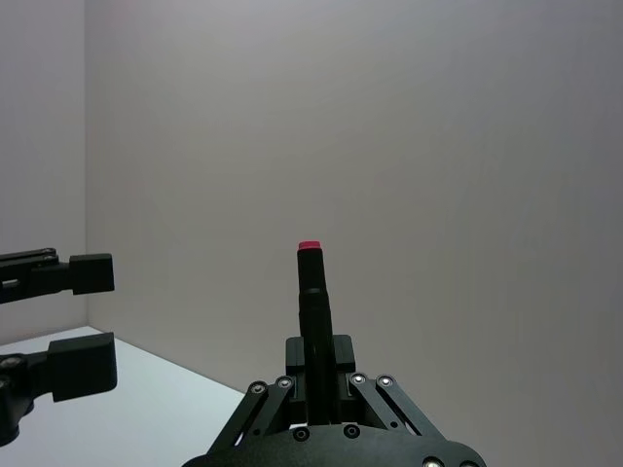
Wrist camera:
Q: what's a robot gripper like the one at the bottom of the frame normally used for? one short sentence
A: It's used to grasp and hold objects so the robot can move them.
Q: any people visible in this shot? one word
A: No
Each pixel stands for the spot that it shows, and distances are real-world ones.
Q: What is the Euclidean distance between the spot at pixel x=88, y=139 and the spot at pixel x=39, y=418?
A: 589 mm
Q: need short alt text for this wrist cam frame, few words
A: Black gripper against a plain grey wall
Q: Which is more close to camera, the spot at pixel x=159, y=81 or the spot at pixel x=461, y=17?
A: The spot at pixel x=461, y=17
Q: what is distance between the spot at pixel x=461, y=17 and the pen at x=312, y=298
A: 369 mm
